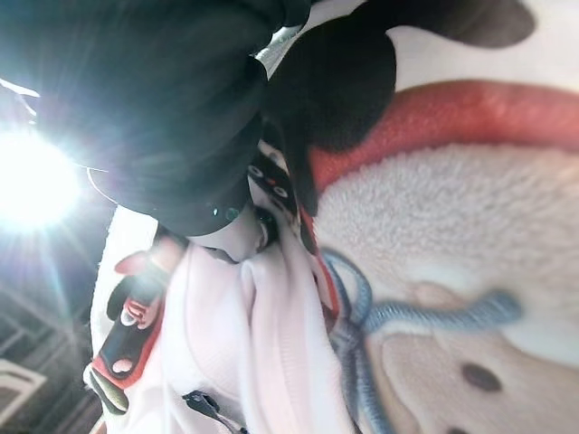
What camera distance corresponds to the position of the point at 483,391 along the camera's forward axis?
73 millimetres

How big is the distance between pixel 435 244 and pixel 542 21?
2.11 inches

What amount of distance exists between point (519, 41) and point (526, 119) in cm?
2.3

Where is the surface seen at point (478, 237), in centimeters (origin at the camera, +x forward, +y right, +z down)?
(6.5, 4.6, 0.1)

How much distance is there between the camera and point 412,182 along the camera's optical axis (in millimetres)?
71

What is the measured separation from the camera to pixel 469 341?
0.072 m

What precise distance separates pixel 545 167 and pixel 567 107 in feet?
0.044

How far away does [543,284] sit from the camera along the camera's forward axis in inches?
2.43

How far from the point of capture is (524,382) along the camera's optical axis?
2.58 inches

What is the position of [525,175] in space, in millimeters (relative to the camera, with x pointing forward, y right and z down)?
(65, 56, -13)

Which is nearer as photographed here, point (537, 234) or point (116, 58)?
point (116, 58)

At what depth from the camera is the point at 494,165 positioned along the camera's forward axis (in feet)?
0.215

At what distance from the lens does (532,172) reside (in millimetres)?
64

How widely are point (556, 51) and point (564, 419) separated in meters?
0.081

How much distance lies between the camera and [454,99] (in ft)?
0.230

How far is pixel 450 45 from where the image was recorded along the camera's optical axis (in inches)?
2.92

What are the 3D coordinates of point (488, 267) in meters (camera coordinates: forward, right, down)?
(0.069, 0.051, 0.009)

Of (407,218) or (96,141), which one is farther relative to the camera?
(407,218)

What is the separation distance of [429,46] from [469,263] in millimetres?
57

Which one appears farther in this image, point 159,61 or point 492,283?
point 492,283
